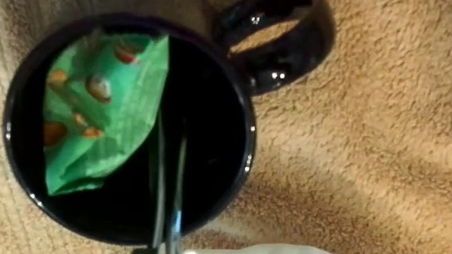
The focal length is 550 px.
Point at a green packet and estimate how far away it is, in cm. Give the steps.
Pixel: (107, 113)
Edge pixels: (43, 110), (155, 120)
Apparent span = √((155 - 43)² + (120 - 110)²) = 112 px
Actual span ≈ 3.8 cm
Distance = focal length · actual span / apparent span = 550 · 3.8 / 112 = 18.7 cm
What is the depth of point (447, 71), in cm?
27.2
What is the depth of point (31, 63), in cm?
16.8
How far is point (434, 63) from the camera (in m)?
0.269
